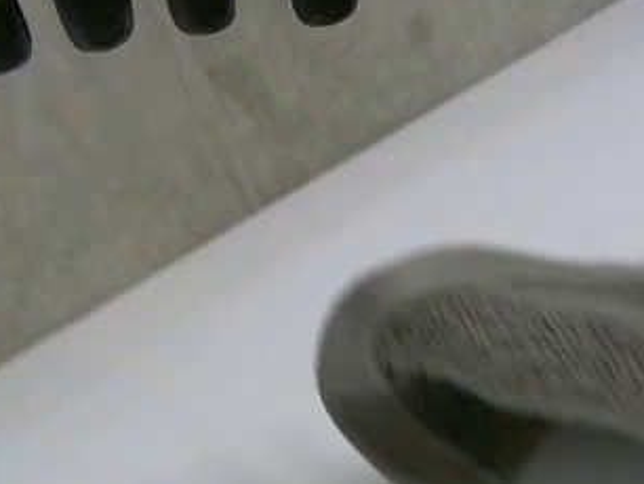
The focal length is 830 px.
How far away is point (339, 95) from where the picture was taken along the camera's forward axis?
2.377 feet

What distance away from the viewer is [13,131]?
0.61 metres

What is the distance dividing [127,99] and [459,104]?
0.29 meters

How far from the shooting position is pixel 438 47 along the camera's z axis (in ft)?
2.51

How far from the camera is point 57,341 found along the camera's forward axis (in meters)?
0.60

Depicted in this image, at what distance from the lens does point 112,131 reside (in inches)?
25.21

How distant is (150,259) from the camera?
0.66 metres

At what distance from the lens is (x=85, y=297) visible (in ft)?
2.10

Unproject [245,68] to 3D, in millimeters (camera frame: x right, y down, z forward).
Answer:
(-62, -141, 684)

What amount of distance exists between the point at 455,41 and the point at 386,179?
0.22m

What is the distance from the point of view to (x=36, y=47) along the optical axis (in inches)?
24.03

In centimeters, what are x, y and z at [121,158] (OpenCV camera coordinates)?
(-15.4, -6.3, 64.4)

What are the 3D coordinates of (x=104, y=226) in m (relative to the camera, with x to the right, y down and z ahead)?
(-0.167, -0.012, 0.642)

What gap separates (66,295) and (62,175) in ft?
0.30

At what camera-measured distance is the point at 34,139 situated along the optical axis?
24.21 inches
